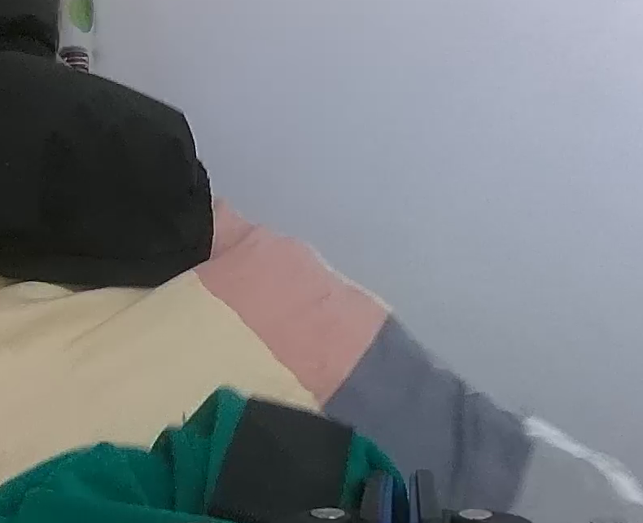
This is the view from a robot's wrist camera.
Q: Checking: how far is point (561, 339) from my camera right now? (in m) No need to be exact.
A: 1.4
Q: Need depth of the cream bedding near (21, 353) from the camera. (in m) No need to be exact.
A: 0.3
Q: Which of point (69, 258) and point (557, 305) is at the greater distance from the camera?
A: point (557, 305)
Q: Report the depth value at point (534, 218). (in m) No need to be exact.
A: 1.3
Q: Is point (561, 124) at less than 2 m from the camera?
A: yep
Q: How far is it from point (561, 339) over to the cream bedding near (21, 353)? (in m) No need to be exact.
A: 1.3
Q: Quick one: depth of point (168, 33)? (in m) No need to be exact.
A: 1.4
